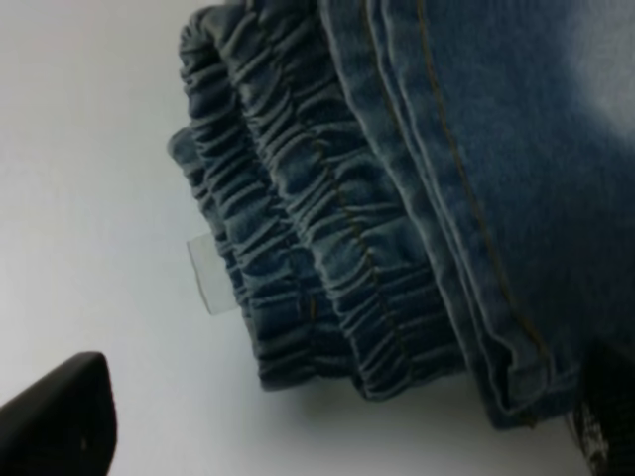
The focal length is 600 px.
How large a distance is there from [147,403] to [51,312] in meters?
0.04

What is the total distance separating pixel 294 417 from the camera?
172 millimetres

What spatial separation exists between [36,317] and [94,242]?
0.03 m

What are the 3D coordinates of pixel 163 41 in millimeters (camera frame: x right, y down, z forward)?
(-48, -60, 191)

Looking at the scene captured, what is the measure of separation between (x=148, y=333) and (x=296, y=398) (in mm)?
46

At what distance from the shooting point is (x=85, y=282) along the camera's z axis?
0.17 metres

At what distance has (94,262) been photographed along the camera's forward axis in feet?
0.57

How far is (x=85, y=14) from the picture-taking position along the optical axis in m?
0.19

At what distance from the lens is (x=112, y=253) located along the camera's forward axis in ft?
0.57

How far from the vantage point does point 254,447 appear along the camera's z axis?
0.17 m

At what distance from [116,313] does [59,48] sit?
0.08 m

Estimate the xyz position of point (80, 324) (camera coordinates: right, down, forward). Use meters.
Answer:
(-0.065, 0.025, 0.169)

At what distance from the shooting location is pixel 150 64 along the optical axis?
0.19 metres

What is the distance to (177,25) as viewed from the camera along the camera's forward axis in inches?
7.61
